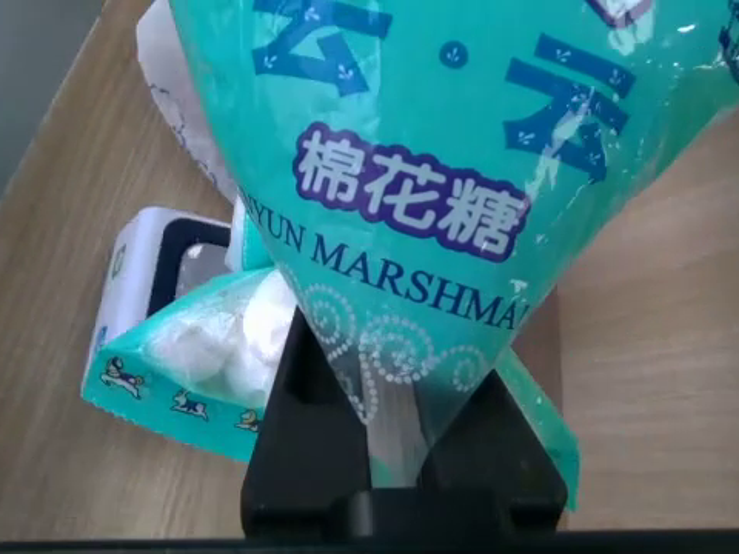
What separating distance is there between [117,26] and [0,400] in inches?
9.74

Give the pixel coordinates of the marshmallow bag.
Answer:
(448, 183)

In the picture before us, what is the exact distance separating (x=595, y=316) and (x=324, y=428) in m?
0.478

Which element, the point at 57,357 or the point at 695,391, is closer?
the point at 57,357

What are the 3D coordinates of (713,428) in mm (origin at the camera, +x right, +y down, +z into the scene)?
(245, 109, 383)

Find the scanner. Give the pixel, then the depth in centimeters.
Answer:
[163,277], 23.1 centimeters

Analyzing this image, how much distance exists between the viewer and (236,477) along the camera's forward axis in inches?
11.25

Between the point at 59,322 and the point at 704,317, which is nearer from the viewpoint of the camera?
the point at 59,322

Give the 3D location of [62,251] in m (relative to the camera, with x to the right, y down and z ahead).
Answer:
(-0.168, -0.014, 0.259)

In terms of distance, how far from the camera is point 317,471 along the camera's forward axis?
2.69 inches

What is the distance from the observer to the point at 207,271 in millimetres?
246

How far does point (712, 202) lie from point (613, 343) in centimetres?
14.2

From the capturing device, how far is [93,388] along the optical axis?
11.8cm

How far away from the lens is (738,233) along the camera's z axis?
1.368ft

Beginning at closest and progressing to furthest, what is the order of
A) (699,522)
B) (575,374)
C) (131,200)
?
1. (131,200)
2. (699,522)
3. (575,374)

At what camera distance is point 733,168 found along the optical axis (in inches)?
17.23

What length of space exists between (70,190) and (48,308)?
70mm

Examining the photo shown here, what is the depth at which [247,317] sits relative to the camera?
0.352ft

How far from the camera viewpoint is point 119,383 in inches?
4.54
